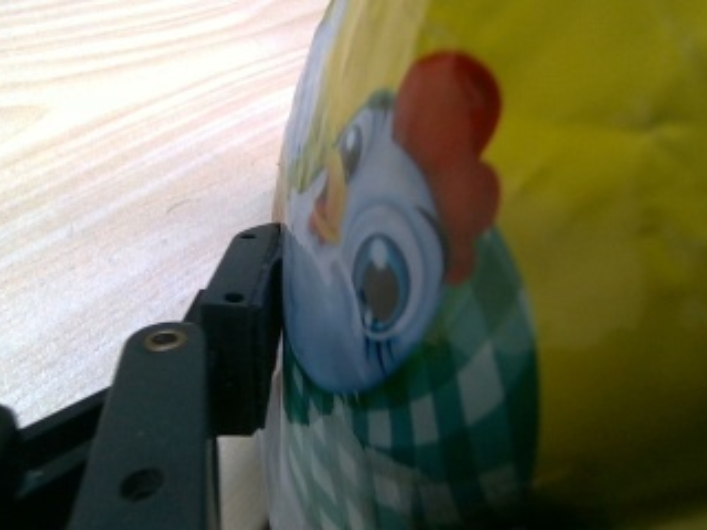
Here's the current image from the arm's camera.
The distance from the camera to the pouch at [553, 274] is 4.7 centimetres.
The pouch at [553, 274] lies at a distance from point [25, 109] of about 17.2 centimetres.
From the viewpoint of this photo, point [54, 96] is 15.9 centimetres away.
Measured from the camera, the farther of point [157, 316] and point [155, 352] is point [157, 316].
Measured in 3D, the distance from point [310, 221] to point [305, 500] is 4.6 centimetres.
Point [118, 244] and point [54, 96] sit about 6.9 centimetres from each other.
